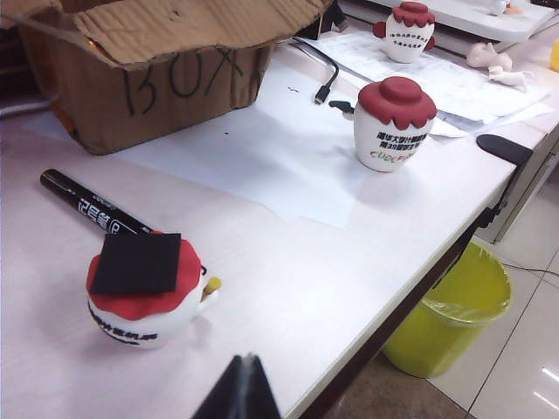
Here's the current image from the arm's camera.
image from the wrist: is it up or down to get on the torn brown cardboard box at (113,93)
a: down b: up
b: up
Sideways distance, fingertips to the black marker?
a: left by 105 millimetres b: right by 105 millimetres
a: left by 105 millimetres
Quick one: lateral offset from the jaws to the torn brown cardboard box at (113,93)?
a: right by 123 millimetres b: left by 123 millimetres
b: left by 123 millimetres
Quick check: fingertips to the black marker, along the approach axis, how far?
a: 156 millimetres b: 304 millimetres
a: 156 millimetres
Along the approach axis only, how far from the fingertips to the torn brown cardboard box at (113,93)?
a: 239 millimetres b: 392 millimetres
a: 239 millimetres
